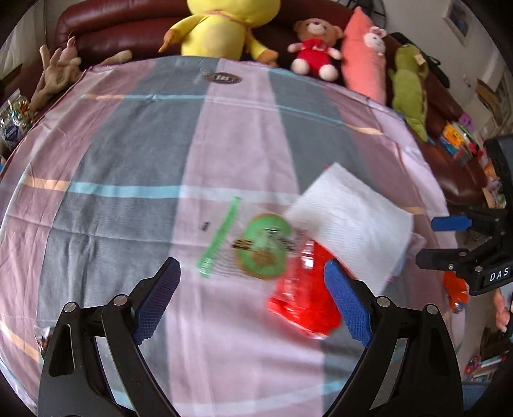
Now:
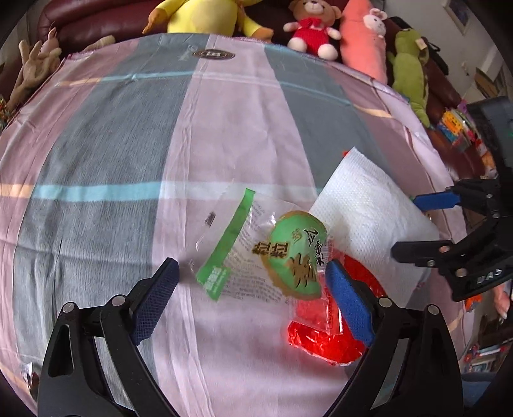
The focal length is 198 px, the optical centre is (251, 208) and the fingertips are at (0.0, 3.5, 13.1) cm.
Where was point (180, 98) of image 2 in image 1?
[194, 120]
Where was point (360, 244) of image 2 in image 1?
[330, 237]
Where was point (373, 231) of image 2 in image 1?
[342, 228]
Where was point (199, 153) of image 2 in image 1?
[210, 166]
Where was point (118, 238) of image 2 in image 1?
[146, 224]
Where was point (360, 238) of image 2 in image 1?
[329, 232]
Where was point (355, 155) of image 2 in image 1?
[335, 169]
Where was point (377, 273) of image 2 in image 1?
[347, 263]
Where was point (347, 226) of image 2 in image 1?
[318, 224]
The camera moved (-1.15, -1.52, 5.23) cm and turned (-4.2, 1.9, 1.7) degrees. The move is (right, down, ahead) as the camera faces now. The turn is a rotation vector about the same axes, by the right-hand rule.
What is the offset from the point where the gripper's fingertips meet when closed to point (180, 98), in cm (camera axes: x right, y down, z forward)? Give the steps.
Match in image 1: (194, 120)
Lens distortion: too large to triangulate
Depth: about 20.1 cm
Right of the camera: about -8.6 cm
Down from the camera: about -13.3 cm
From the fingertips = (right, down, depth) - fingertips = (-8.6, -13.3, 20.1) - (0.0, 3.5, 13.1) = (-8.6, -16.8, 7.0) cm
Between the fingers? no
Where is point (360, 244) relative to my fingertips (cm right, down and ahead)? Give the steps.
Match in image 1: (330, 237)
Lens distortion: too large to triangulate
Depth: about 12.7 cm
Right of the camera: about 8.0 cm
Down from the camera: about 2.6 cm
From the fingertips = (right, down, depth) - fingertips = (8.0, 2.6, 12.7) - (0.0, 3.5, 13.1) = (8.0, -0.9, -0.4) cm
Between the fingers? no
